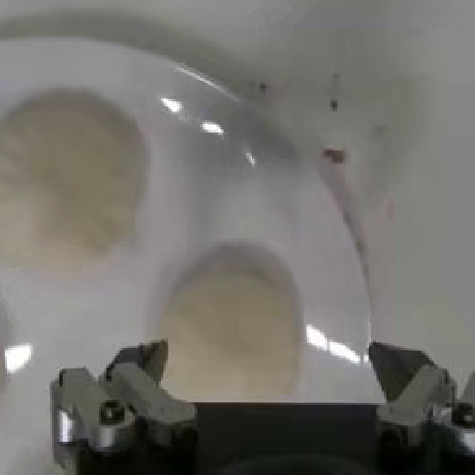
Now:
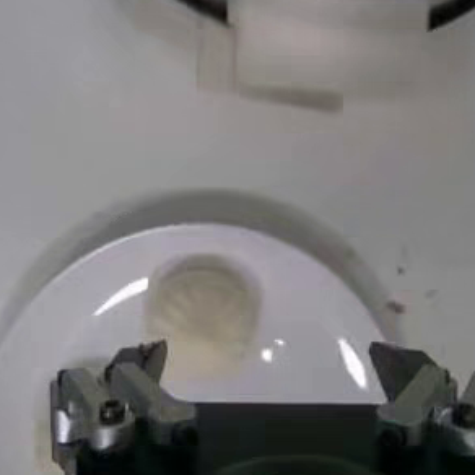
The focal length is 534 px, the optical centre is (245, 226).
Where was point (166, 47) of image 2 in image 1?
out of view
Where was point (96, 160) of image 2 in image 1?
out of view
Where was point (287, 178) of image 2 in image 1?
out of view
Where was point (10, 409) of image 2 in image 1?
out of view
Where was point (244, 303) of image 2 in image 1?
[124, 166]
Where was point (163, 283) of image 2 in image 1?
out of view
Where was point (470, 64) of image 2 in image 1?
out of view
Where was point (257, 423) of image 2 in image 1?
on the gripper
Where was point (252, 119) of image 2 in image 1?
out of view
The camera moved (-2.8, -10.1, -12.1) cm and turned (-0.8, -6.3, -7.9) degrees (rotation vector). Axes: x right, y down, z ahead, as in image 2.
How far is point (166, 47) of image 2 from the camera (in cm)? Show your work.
Same point in image 1: out of view, so can't triangulate
Depth by eye ≈ 41.0 cm
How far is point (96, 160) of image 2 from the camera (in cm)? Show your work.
Same point in image 1: out of view, so can't triangulate
Depth by eye ≈ 40.6 cm
